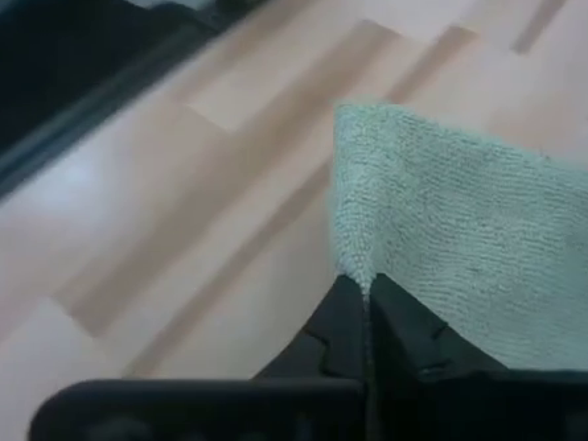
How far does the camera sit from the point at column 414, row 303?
around 86mm
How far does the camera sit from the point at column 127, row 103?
around 211mm
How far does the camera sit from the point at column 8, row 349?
around 154mm
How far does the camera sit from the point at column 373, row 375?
around 87mm
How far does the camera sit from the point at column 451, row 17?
around 238mm
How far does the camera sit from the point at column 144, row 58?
around 226mm
